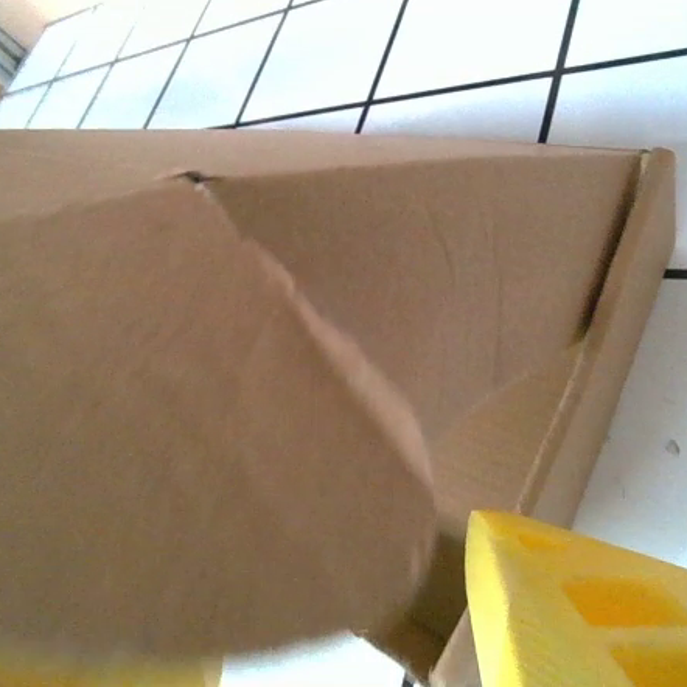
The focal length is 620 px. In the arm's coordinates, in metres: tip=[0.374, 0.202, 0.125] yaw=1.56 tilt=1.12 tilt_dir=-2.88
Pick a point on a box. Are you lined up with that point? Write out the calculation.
Box: pixel (443, 299)
Spot straight below the gripper: (544, 630)
Error right in the picture ~ 0.020 m (measured parallel to the ground, though from here the point appears left of the landing spot)
Error up in the picture ~ 0.038 m
Picture right, in the arm's axes = (cos(yaw), sin(yaw)) = (cos(1.56), sin(1.56)) = (0.011, 1.000)
Picture up, in the arm's axes = (-sin(yaw), cos(yaw)) = (-1.000, 0.011)
Move = error right * picture right + error up * picture up = 0.020 * (0.011, 1.000) + 0.038 * (-1.000, 0.011) = (-0.038, 0.020) m
Target = tip + move = (0.374, 0.202) + (-0.038, 0.020) = (0.336, 0.222) m
Distance to move = sqrt((-0.038)**2 + 0.020**2) = 0.043 m
Lined up (within 0.02 m)? 0.043 >= 0.02, so no
